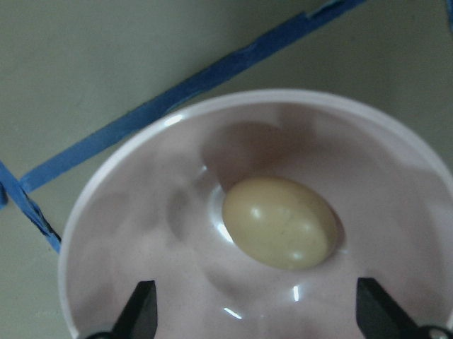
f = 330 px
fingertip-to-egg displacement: right by 11 millimetres, up by 34 millimetres and forward by 0 millimetres
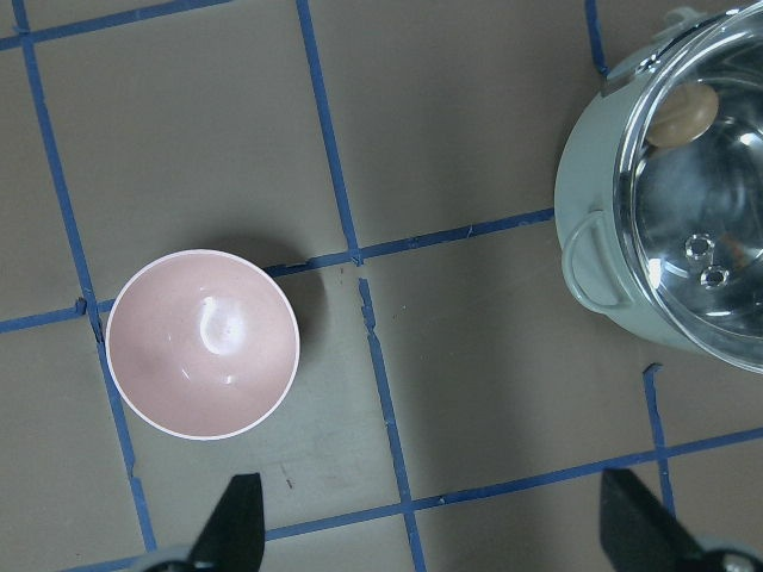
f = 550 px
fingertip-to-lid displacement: right by 237 millimetres, up by 123 millimetres and forward by 303 millimetres
